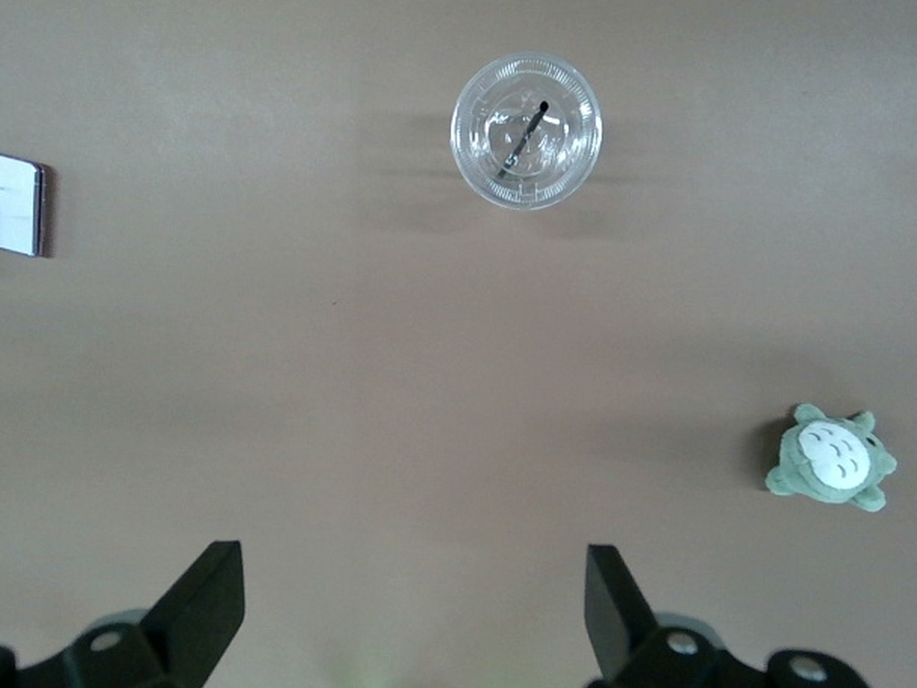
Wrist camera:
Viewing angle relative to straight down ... 14°
